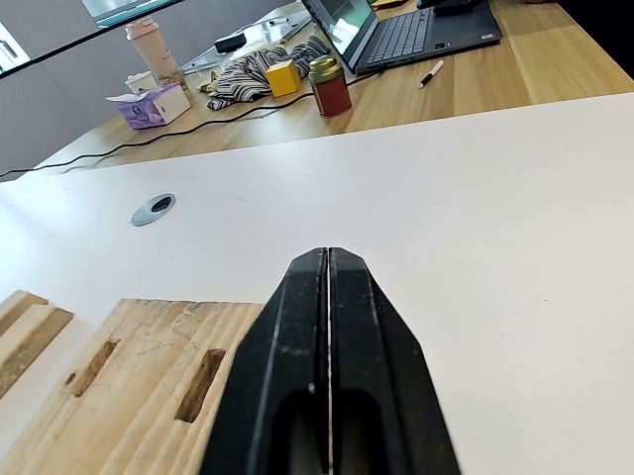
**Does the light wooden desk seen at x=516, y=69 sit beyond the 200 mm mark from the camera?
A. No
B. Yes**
B

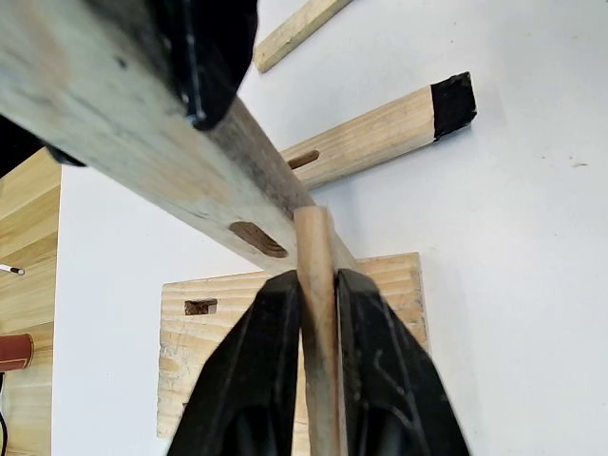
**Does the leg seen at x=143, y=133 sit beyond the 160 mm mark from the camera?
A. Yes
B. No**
B

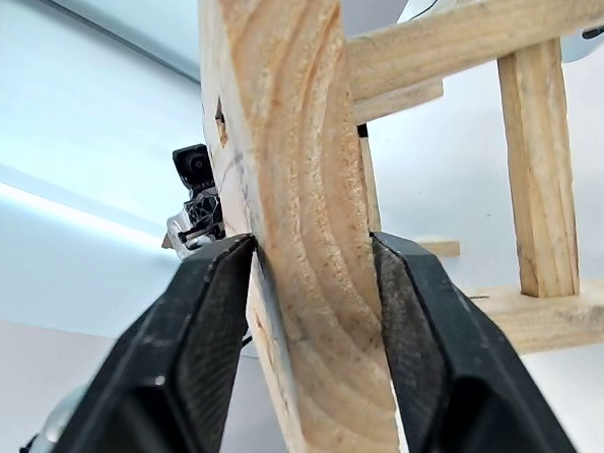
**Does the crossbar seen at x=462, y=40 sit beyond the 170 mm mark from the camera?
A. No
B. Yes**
A

